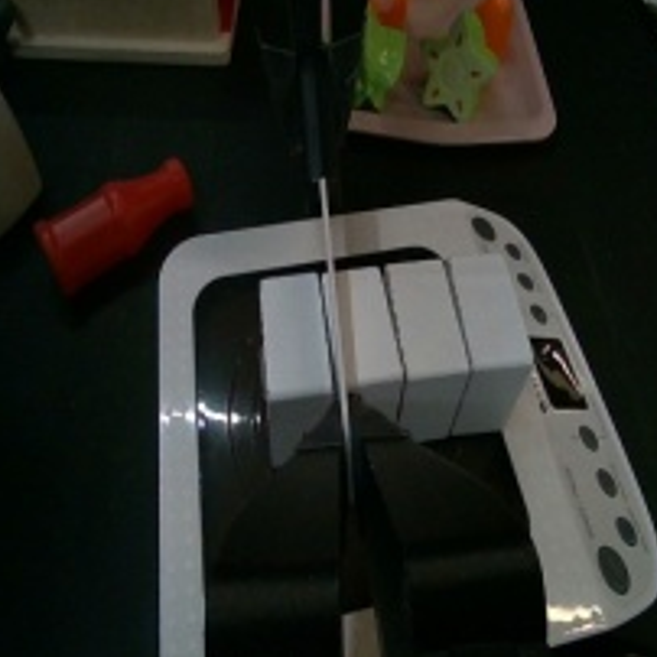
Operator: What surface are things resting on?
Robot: A dark, black-looking tabletop
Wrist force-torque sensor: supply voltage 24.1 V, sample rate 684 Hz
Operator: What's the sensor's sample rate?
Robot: 684 Hz
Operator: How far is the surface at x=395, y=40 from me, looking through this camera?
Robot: 28.8 centimetres
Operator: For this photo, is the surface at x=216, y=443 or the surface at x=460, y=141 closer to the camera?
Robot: the surface at x=216, y=443
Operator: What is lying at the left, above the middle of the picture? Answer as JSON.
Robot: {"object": "red bottle-shaped item"}
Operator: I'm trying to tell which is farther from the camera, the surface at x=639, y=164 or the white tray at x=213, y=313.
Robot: the surface at x=639, y=164
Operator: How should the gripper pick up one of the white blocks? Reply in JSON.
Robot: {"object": "white block", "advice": "Start with a block at the end of the row, grip it firmly by opposite faces, and lift straight up so its neighbours aren't knocked."}
